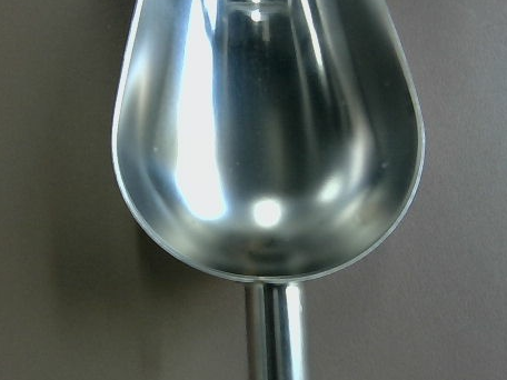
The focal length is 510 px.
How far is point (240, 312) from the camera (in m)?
0.198
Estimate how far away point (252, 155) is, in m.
0.181
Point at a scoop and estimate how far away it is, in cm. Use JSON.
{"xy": [269, 132], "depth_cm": 18.3}
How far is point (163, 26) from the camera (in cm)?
18.0
